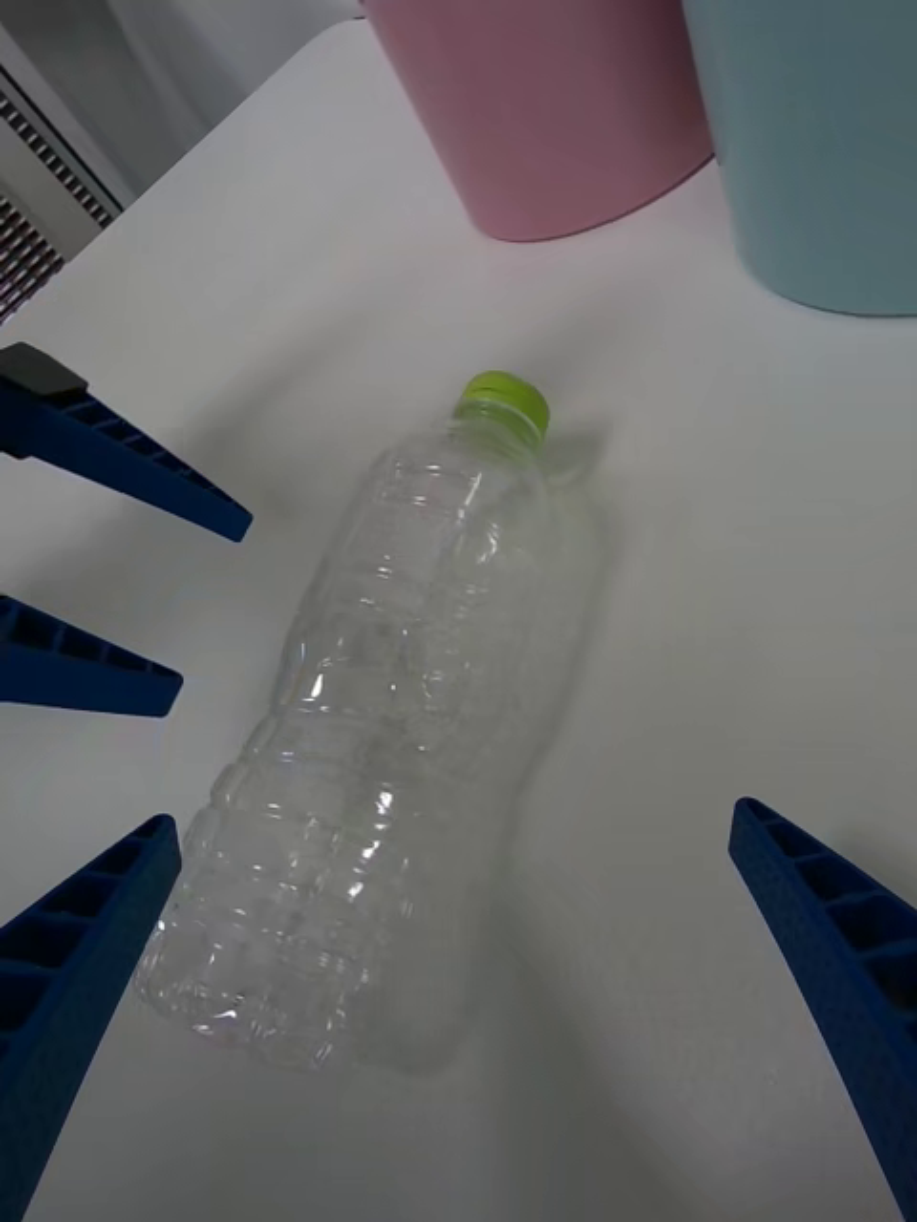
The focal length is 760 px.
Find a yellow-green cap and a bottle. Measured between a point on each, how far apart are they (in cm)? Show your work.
Yellow-green cap: at (495, 388), depth ≈ 24.3 cm
Bottle: at (352, 867), depth ≈ 18.4 cm
Offset across the image ≈ 14.1 cm
Depth offset = 24.3 - 18.4 = 5.9 cm
Straight-line distance = √(offset across the image² + depth offset²) = √(14.1² + 5.9²) = 15.3 cm
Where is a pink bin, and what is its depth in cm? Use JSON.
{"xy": [530, 121], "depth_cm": 31.0}
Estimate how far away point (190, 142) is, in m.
1.524
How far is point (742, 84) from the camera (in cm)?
21.6
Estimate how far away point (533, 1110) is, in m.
0.171
